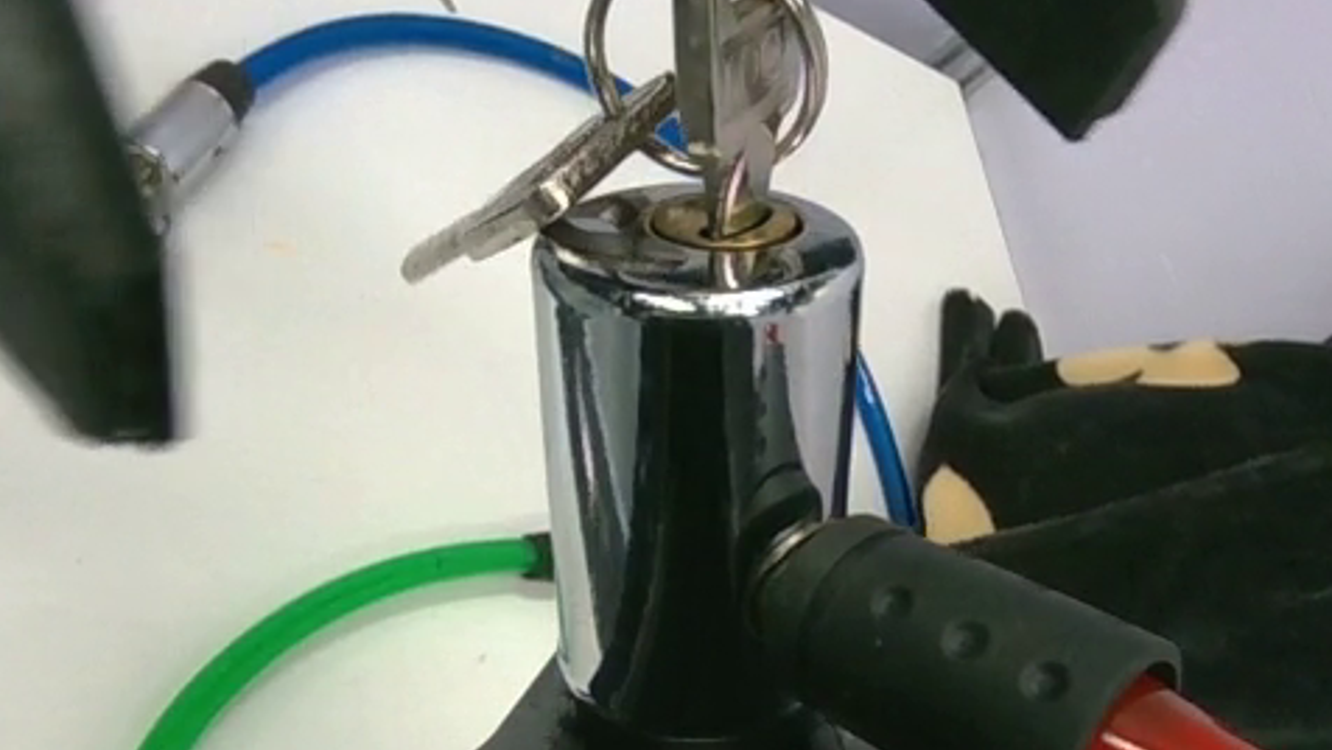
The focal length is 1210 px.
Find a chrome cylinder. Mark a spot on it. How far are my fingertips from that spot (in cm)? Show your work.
Where the fingertips would meet: at (703, 666), depth ~ 15.0 cm
Chrome cylinder: at (692, 331), depth ~ 8.1 cm
Ahead = object depth - fingertip depth = 8.1 - 15.0 = -6.9 cm
Right of the fingertips ~ 0.0 cm
Down from the fingertips ~ -3.0 cm
Distance = sqrt(ahead**2 + right**2 + down**2) = sqrt((-6.9)**2 + 0.0**2 + (-3.0)**2) = 7.5 cm
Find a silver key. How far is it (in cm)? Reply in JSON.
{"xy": [594, 160], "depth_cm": 9.6}
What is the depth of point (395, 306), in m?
0.459
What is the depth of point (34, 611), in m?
0.338
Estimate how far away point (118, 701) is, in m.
0.343
